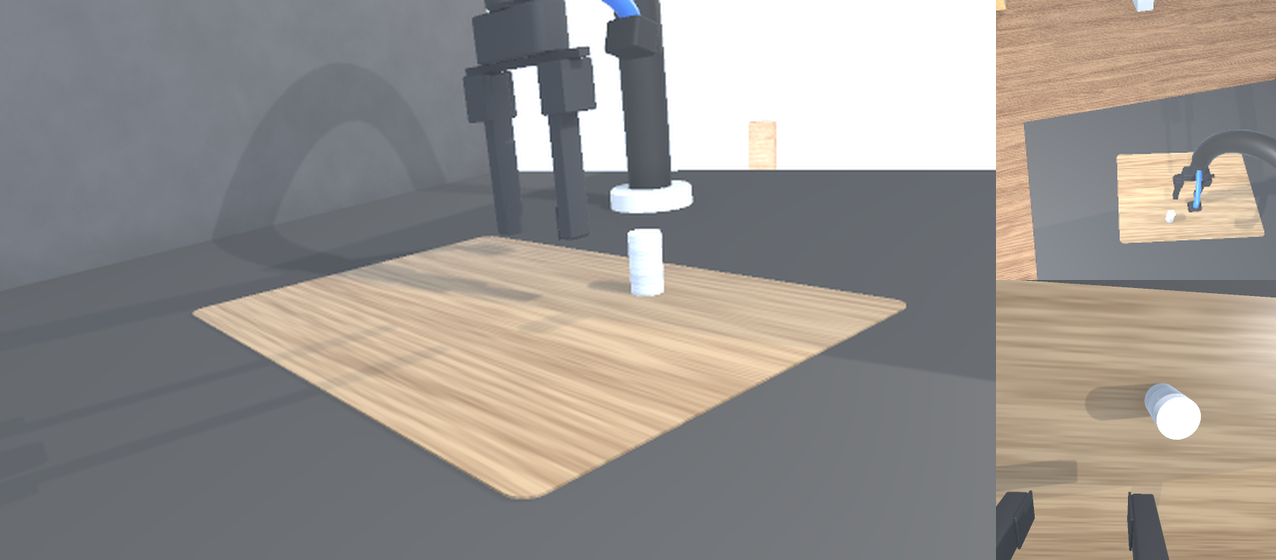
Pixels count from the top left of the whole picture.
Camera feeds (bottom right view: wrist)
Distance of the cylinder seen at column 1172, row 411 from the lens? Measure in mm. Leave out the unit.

124

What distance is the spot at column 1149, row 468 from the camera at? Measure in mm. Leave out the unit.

182

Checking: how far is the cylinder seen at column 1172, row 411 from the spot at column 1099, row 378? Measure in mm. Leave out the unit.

58

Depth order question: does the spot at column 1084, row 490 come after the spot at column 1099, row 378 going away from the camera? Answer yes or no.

Yes

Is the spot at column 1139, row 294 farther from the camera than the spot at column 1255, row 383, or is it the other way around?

spot at column 1255, row 383

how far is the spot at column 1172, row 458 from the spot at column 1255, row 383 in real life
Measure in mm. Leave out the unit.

76

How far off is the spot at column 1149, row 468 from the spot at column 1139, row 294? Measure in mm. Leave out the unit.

117

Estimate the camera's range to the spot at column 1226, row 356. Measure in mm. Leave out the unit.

162

